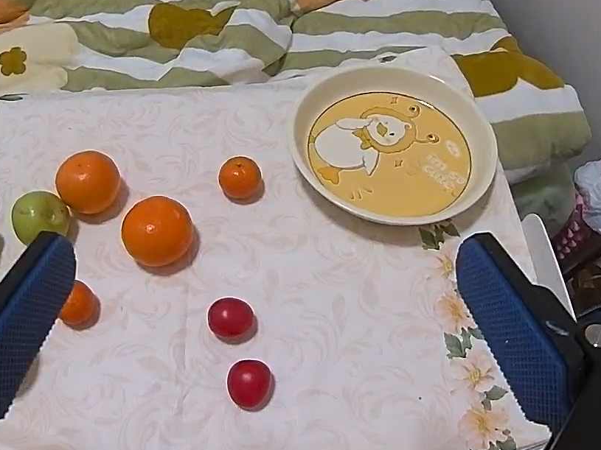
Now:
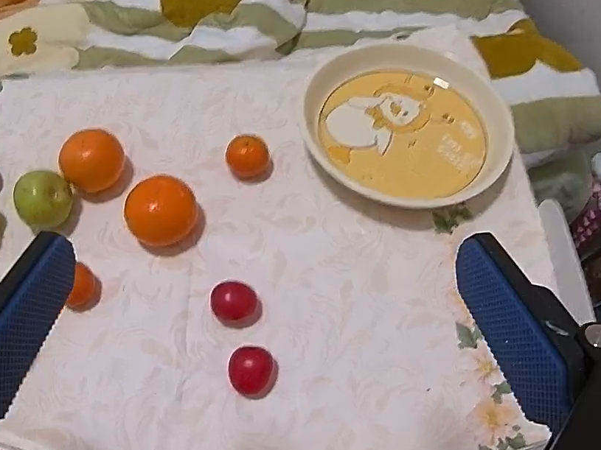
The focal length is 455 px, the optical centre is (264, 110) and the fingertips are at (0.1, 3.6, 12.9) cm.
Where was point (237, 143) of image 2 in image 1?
[230, 165]
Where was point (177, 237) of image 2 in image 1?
[173, 257]
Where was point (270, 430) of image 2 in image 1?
[268, 441]
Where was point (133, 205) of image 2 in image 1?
[129, 226]
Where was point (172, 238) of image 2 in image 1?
[168, 258]
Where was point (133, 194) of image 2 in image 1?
[130, 216]
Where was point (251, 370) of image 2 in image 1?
[248, 383]
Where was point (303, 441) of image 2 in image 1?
out of view
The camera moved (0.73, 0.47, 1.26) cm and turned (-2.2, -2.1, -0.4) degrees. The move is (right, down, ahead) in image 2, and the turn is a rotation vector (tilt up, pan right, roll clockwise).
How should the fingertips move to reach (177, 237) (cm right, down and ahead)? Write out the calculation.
In image 1: (173, 257)
Lens distortion: small
Corrected for the turn = (173, 257) rotated by (2.2, 2.1, 0.4) degrees = (190, 236)
Parallax in x = 190 − 177 = 13 px
Pixels from centre = 190 − 264 = -74 px
Depth = (focal length × move right − pixels from centre × move ahead) / parallax = (455 × 0.73 − (-74) × 1.26) / 13 = (332.15 − (-93.24)) / 13 = 425.39 / 13 = 32.7 cm
Right of the camera ≈ -6.5 cm
Down from the camera ≈ 9.5 cm
Offset = (right, down, depth) − fingertips = (-6.5, 9.5, 32.7) − (0.1, 3.6, 12.9) = (-6.6, 5.9, 19.8) cm
Between the fingers? no
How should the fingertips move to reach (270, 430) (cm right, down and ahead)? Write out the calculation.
In image 1: (268, 441)
Lens distortion: too large to triangulate
Estimated depth ≈ 24.4 cm
Right of the camera ≈ 0.4 cm
Down from the camera ≈ 21.0 cm
Offset = (right, down, depth) − fingertips = (0.4, 21.0, 24.4) − (0.1, 3.6, 12.9) = (0.3, 17.4, 11.5) cm
Between the fingers? no
